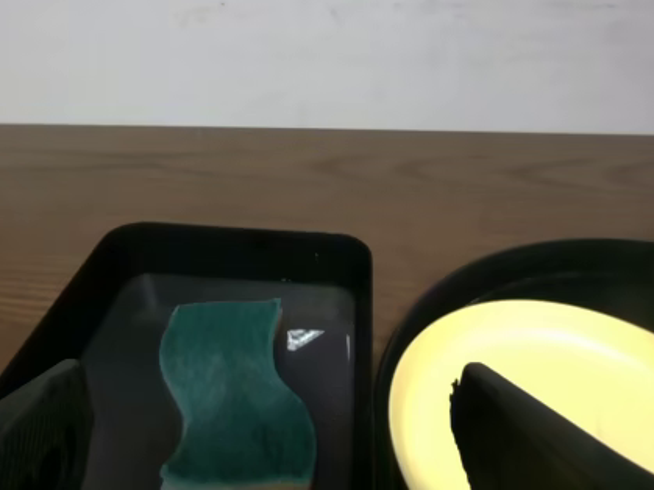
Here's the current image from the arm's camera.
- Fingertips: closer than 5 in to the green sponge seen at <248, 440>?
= no
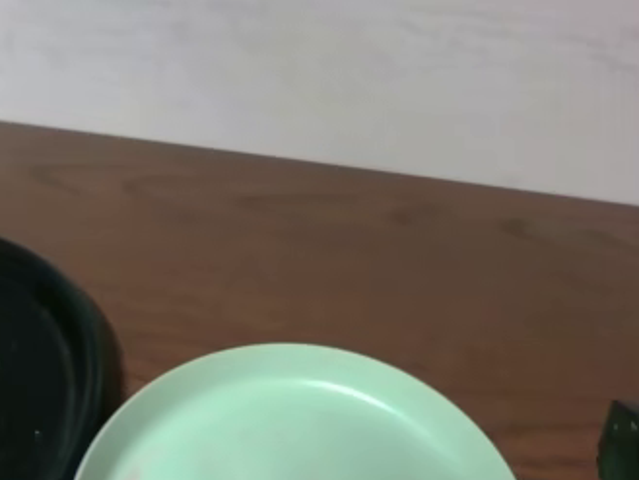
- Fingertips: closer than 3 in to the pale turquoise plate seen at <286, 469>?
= no
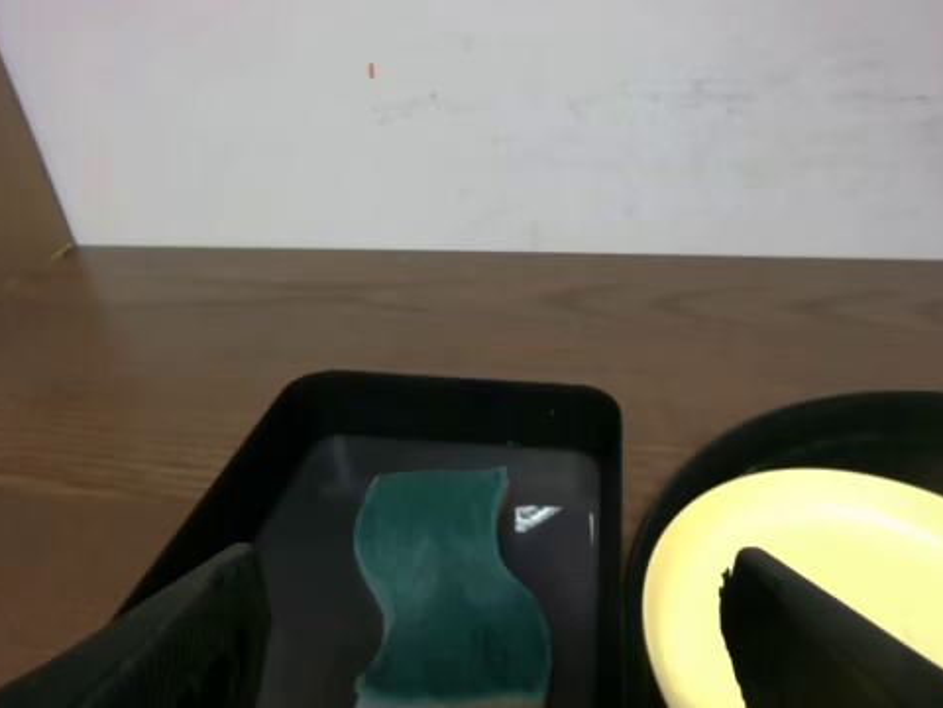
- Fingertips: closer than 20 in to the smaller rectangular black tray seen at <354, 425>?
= yes
